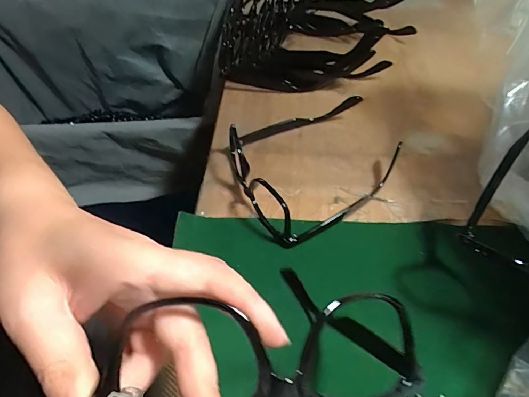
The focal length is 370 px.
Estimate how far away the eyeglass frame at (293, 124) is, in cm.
37.7
